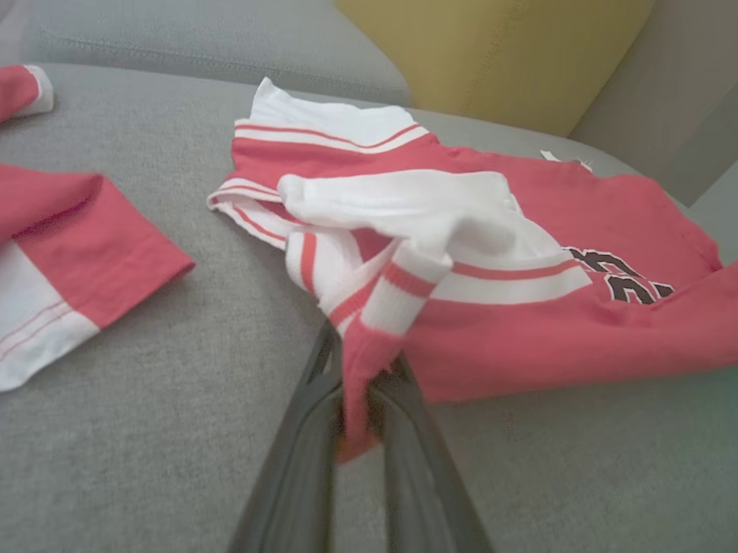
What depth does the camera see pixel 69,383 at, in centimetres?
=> 12.2 centimetres
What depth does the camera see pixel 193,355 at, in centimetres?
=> 14.3 centimetres
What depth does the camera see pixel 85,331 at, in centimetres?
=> 12.6 centimetres
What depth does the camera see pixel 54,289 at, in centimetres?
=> 12.9 centimetres
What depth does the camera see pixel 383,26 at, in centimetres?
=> 78.5 centimetres
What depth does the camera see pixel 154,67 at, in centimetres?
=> 45.2 centimetres
